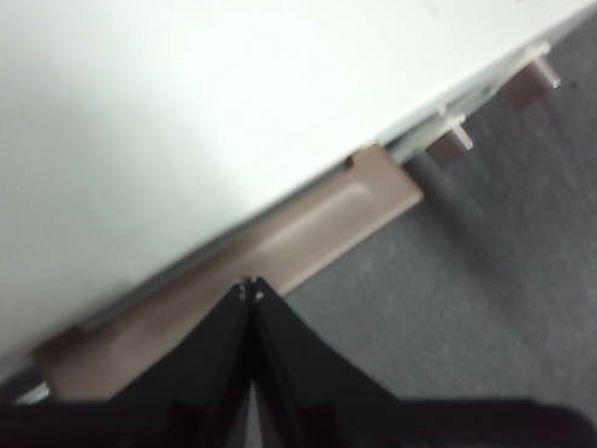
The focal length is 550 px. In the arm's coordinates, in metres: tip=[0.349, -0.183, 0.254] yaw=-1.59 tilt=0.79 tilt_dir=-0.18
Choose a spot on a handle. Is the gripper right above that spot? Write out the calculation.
Handle: at (337, 228)
Going straight down, the gripper lands at: (235, 341)
Gap right in the picture: about 0.035 m
Gap up in the picture: about 0.039 m
Picture right, in the arm's axes = (cos(yaw), sin(yaw)) = (cos(-1.59), sin(-1.59)) = (-0.019, -1.000)
Picture up, in the arm's axes = (-sin(yaw), cos(yaw)) = (1.000, -0.019)
Move = gap right * picture right + gap up * picture up = 0.035 * (-0.019, -1.000) + 0.039 * (1.000, -0.019) = (0.038, -0.036) m
Goal = tip + move = (0.349, -0.183) + (0.038, -0.036) = (0.387, -0.219) m
Length of the move = sqrt(0.038^2 + (-0.036)^2) = 0.052 m
Lined up (within 0.02 m)? 0.052 >= 0.02, so no
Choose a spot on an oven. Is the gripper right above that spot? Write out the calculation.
Oven: at (158, 76)
Going straight down, the gripper lands at: (235, 341)
Gap right in the picture: about -0.028 m
Gap up in the picture: about 0.082 m
Picture right, in the arm's axes = (cos(yaw), sin(yaw)) = (cos(-1.59), sin(-1.59)) = (-0.019, -1.000)
Picture up, in the arm's axes = (-sin(yaw), cos(yaw)) = (1.000, -0.019)
Move = gap right * picture right + gap up * picture up = -0.028 * (-0.019, -1.000) + 0.082 * (1.000, -0.019) = (0.083, 0.026) m
Goal = tip + move = (0.349, -0.183) + (0.083, 0.026) = (0.432, -0.157) m
Length of the move = sqrt(0.083^2 + 0.026^2) = 0.087 m
Lined up (within 0.02 m)? 0.087 >= 0.02, so no
